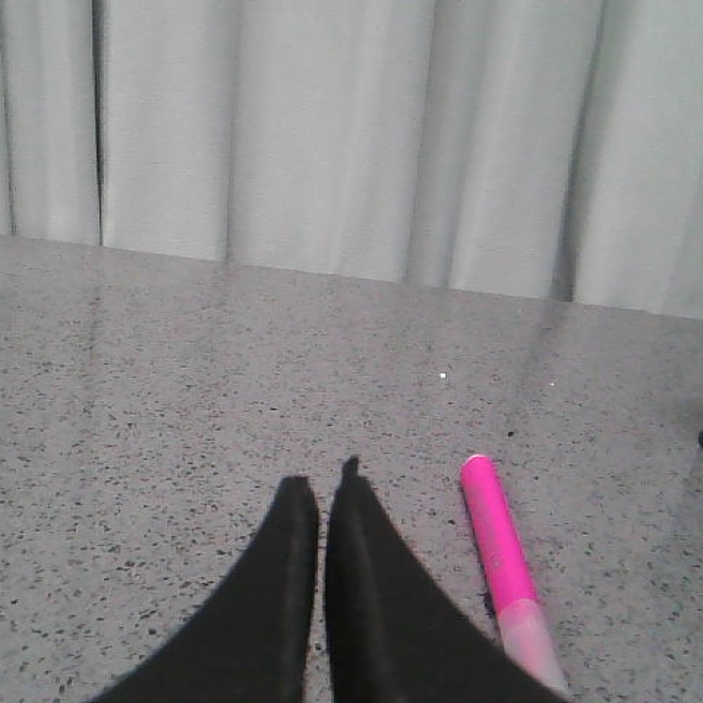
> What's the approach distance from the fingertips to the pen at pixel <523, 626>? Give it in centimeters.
8.5 cm
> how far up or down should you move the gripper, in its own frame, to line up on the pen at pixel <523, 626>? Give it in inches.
3.9 in down
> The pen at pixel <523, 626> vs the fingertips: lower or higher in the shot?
lower
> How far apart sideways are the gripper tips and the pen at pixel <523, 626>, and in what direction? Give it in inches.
2.5 in to the right
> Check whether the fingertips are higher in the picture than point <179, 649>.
yes
